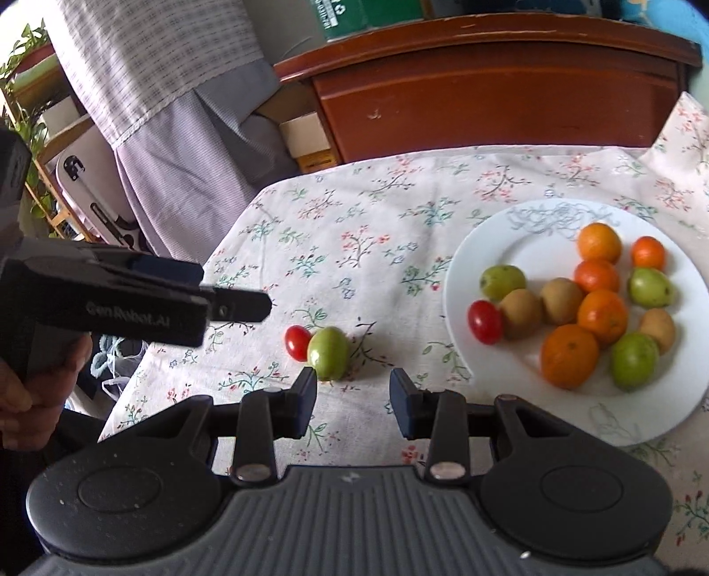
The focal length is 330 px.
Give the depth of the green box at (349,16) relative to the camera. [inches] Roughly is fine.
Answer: 10 in.
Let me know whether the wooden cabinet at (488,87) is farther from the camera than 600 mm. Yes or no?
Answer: No.
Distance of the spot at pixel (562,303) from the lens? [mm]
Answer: Approximately 162 mm.
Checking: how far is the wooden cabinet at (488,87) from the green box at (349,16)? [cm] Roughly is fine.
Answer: It comes to 16 cm.
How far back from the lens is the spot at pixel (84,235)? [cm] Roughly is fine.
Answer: 63 cm.
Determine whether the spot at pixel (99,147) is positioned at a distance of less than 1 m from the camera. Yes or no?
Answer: Yes.
